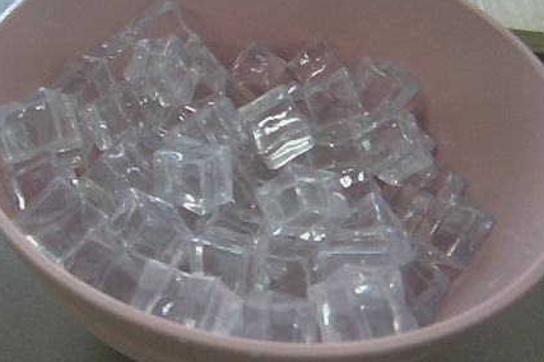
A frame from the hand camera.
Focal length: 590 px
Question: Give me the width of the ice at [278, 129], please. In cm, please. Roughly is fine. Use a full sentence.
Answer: The estimated width of the ice at [278, 129] is 2 cm.

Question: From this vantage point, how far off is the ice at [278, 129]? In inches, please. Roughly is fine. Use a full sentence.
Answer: The ice at [278, 129] is at a depth of 10 in.

